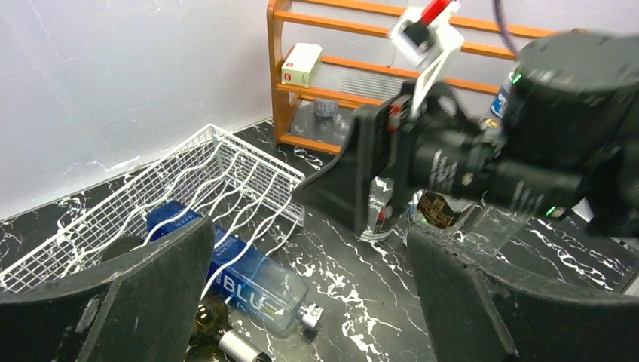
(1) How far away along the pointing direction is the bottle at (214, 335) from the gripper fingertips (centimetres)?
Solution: Roughly 3.9 centimetres ahead of the tips.
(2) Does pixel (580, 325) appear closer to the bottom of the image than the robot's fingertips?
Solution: Yes.
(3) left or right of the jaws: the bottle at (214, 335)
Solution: Left, judging by the image.
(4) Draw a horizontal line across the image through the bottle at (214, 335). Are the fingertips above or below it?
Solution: The fingertips appear above the bottle at (214, 335) in the image.
